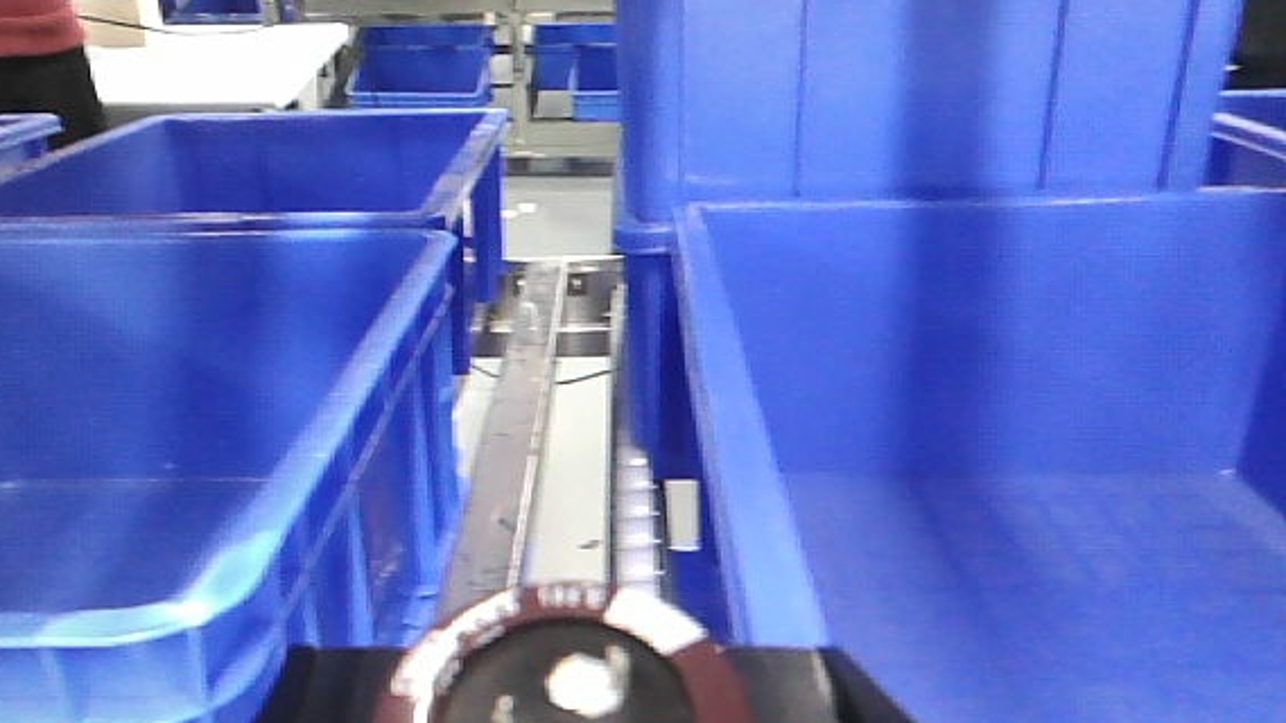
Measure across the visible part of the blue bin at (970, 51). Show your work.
Physical size ~ 32.2 cm
Edge pixels: (621, 74), (1232, 35)
Size in the image = sqrt((1232 - 621)**2 + (74 - 35)**2) = 612 px
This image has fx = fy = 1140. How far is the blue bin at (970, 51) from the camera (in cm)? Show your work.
Distance = focal length * physical size / size in the image = 1140 * 32.2 / 612 = 60.0 cm
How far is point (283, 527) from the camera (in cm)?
31.3
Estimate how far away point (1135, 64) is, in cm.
61.2
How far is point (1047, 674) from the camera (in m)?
0.505
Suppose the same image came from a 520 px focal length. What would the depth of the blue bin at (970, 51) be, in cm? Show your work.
Distance = focal length * physical size / size in the image = 520 * 32.2 / 612 = 27.4 cm
